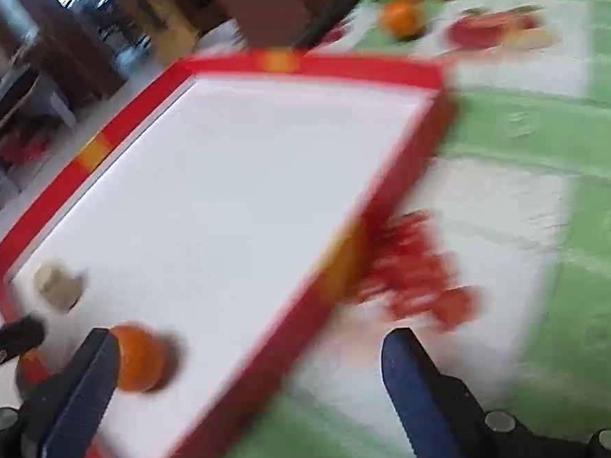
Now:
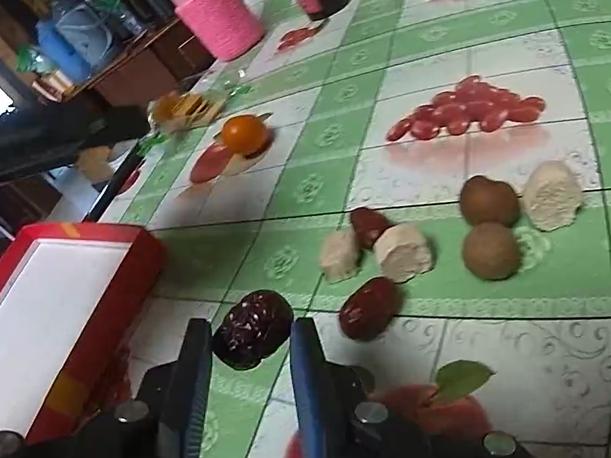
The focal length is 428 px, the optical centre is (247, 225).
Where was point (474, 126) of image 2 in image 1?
out of view
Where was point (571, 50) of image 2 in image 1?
out of view
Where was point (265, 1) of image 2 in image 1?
out of view
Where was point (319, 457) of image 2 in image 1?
on the gripper
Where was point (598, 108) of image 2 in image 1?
out of view
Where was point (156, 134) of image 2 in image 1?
out of view
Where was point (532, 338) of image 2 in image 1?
out of view
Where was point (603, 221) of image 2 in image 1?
out of view
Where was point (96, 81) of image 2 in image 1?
out of view
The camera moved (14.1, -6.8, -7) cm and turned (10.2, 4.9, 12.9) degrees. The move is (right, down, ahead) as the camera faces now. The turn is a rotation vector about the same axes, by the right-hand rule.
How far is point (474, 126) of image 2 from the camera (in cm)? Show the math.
Match in image 1: out of view, so can't triangulate
Depth ≈ 19.9 cm
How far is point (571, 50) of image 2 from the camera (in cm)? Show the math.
Match in image 1: out of view, so can't triangulate
Depth ≈ 18.3 cm
